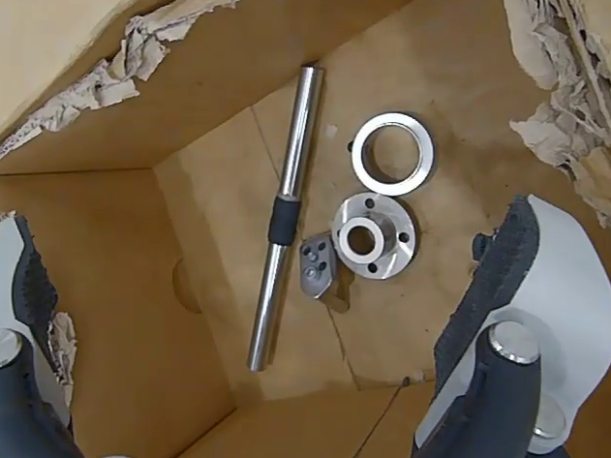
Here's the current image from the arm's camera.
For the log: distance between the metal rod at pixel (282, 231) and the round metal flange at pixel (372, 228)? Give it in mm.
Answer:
Straight line: 69 millimeters.
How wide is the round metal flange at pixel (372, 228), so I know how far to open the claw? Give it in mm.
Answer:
Around 53 millimeters, I'd say.
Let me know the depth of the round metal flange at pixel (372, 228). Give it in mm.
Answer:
Roughly 279 millimeters.
